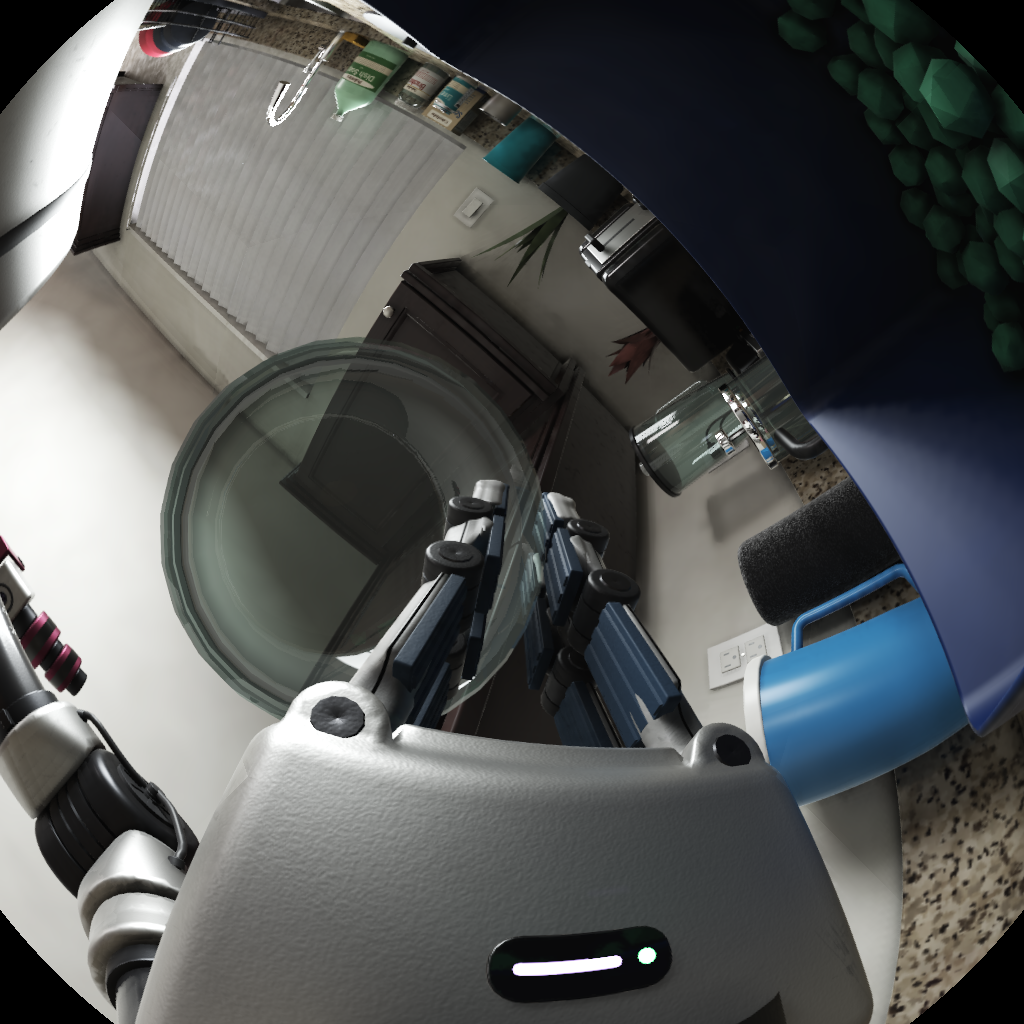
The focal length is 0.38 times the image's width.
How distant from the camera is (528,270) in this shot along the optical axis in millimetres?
1043

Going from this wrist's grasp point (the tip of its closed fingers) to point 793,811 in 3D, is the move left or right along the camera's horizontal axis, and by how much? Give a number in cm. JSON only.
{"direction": "right", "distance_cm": 4.1}

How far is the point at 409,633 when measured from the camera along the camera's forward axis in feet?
0.217

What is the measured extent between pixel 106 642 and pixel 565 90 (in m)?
1.803

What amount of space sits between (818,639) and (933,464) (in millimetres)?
432

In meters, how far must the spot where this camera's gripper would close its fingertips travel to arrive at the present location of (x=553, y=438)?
0.674

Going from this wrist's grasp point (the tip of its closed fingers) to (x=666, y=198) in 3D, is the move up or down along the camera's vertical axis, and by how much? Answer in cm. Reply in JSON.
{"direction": "up", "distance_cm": 14.3}

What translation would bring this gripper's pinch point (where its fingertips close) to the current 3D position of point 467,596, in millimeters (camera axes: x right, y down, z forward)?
(-12, 2, -55)

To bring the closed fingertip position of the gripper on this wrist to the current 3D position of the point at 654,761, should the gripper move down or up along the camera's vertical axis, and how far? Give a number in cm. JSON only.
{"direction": "down", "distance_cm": 2.1}

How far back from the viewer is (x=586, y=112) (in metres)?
0.093

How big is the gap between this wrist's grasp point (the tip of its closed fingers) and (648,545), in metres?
0.767

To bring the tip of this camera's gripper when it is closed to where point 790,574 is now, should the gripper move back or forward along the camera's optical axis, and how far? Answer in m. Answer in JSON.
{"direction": "forward", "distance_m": 0.205}

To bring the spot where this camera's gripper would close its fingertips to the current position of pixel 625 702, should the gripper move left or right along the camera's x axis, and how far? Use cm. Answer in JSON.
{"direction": "right", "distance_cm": 2.3}

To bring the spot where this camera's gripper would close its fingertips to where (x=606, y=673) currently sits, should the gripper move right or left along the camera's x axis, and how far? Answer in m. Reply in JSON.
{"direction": "right", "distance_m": 0.021}

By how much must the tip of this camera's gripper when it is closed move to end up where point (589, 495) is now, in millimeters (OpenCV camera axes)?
(169, -55, 698)

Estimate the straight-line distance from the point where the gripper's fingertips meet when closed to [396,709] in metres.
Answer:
0.095

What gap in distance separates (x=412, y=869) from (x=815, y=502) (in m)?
0.497

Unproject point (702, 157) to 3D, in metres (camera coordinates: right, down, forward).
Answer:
(0.075, -0.139, 0.095)

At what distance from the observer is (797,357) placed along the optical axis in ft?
0.455

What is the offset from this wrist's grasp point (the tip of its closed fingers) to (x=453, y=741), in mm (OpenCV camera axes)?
(-10, 14, -98)
